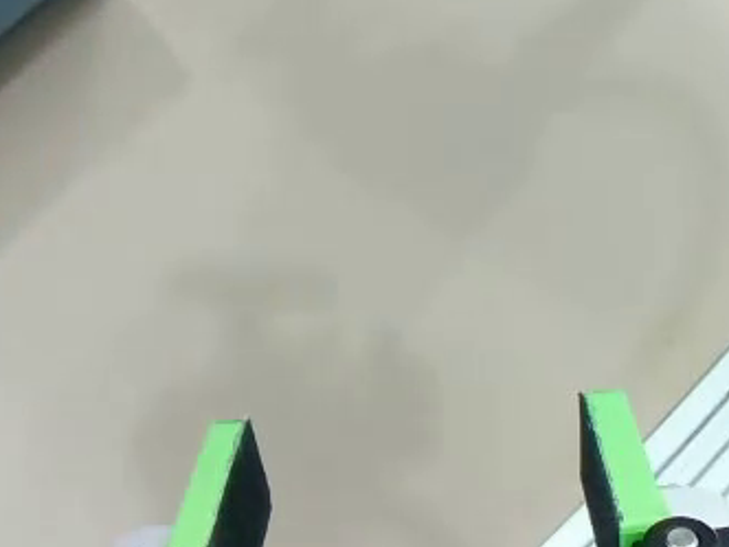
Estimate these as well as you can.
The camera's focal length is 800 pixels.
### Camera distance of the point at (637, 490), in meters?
0.109 meters.

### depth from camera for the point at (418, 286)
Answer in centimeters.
43.5 centimeters.

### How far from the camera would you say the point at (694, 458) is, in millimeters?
601 millimeters.

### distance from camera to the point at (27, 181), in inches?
16.0 inches.

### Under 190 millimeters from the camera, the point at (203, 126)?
No.

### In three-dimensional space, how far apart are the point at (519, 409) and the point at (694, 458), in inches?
10.0 inches.

